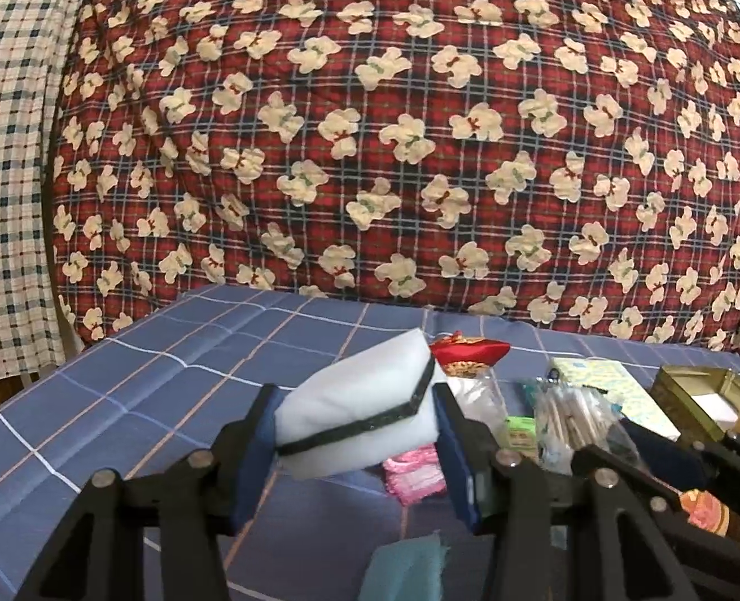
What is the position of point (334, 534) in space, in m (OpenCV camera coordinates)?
(-0.019, 0.134, 0.165)

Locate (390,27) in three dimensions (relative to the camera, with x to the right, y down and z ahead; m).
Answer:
(0.037, -0.411, 0.401)

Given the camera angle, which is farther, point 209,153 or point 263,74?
point 209,153

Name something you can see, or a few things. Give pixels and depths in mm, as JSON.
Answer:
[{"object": "blue checked tablecloth", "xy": [139, 398], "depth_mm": 245}, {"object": "red patterned quilt", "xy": [421, 144], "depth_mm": 436}, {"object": "white sponge", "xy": [359, 409], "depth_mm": 96}, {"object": "teal cloth", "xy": [404, 579], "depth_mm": 117}]

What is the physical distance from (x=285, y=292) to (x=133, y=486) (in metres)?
0.528

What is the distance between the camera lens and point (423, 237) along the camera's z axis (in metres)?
0.488

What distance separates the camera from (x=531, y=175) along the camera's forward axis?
17.12 inches

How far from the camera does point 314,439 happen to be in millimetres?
98

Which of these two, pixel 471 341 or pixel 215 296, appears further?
pixel 215 296

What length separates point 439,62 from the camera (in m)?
0.400

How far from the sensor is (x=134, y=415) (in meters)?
0.225

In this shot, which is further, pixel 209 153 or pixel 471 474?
pixel 209 153

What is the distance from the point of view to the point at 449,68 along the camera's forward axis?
1.308 ft

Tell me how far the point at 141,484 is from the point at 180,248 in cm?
61.7

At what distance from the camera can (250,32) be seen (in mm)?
408

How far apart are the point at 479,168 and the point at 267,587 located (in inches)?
19.69

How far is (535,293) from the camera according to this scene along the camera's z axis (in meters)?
0.506

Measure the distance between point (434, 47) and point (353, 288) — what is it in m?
0.398
